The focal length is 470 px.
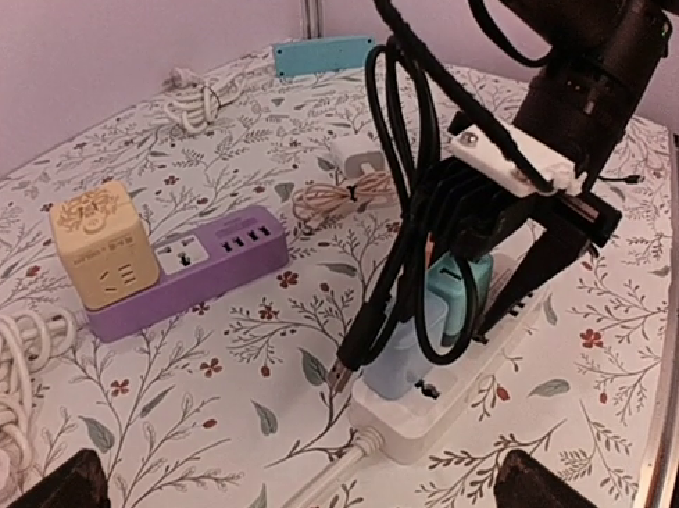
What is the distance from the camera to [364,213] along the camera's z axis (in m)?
0.415

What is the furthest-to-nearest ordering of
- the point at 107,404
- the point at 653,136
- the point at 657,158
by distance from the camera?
the point at 653,136, the point at 657,158, the point at 107,404

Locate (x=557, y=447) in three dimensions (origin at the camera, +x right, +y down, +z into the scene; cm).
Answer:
(12.8, 11.2, 24.2)

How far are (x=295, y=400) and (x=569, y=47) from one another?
241mm

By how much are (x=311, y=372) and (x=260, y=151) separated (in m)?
0.293

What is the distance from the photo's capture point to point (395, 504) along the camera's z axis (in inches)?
8.81

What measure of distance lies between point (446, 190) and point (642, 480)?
8.46 inches

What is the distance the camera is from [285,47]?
0.663 metres

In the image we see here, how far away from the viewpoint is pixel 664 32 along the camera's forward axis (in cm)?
18.4

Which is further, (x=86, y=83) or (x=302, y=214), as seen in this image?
(x=86, y=83)

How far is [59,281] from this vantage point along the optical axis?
35.2 cm

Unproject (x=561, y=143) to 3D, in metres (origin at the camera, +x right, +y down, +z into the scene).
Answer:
(0.106, -0.051, 0.205)

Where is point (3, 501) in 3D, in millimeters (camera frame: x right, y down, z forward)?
(-193, 149, 202)

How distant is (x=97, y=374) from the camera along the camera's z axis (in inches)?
11.17

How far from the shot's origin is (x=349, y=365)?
0.684 ft

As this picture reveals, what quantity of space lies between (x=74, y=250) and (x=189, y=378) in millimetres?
108

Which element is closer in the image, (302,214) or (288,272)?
(288,272)

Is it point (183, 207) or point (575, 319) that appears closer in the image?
point (575, 319)

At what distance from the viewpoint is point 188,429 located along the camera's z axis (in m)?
0.256

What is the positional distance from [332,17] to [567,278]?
2.454 feet

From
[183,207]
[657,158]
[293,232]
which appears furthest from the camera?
[657,158]

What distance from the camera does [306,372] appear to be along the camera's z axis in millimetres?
290

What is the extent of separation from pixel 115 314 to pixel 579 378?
31.2 centimetres
